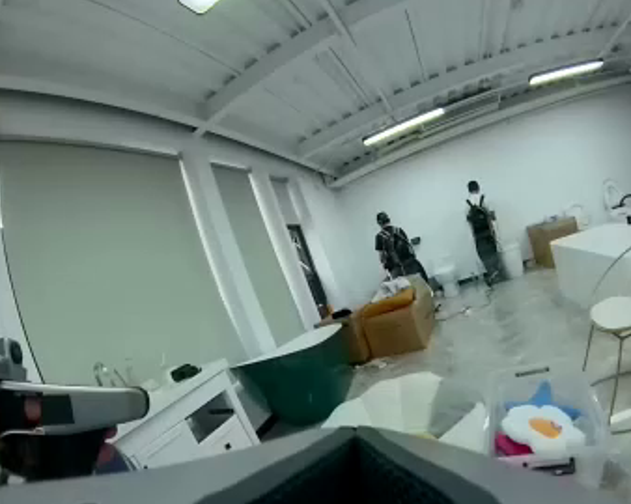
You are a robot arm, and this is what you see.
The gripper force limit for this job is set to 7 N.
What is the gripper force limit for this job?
7 N.
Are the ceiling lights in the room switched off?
No, they are lit.
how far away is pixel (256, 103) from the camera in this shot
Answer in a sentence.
It's 2.84 metres away.
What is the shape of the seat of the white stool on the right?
Round.
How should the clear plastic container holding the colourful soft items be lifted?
Grip it firmly by opposite sides and keep it level so that the contents do not spill.
